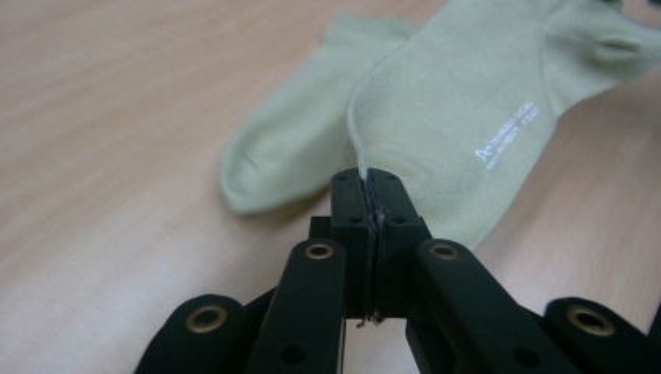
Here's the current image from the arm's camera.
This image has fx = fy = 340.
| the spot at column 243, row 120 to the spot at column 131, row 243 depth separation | 1.7 inches. |
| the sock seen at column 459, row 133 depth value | 4.9 inches. |
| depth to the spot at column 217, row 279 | 6.3 inches. |
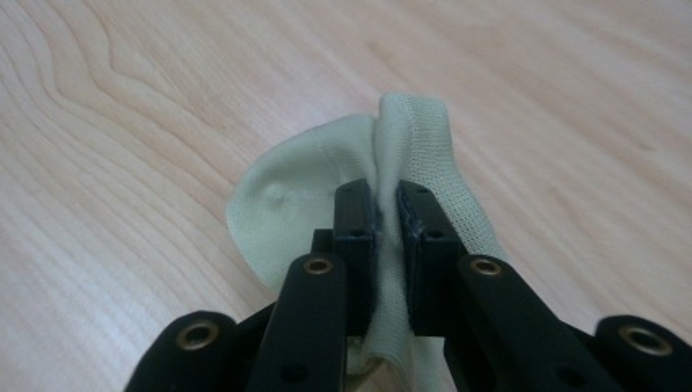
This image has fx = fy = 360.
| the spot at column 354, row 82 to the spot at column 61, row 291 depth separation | 1.9 inches. |
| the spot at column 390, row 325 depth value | 3.3 inches. |
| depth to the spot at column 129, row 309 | 5.1 inches. |
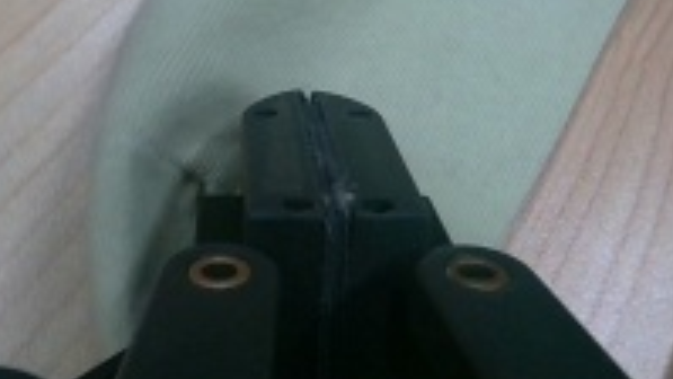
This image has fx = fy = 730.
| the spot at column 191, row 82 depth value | 3.9 inches. |
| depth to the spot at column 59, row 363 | 3.8 inches. |
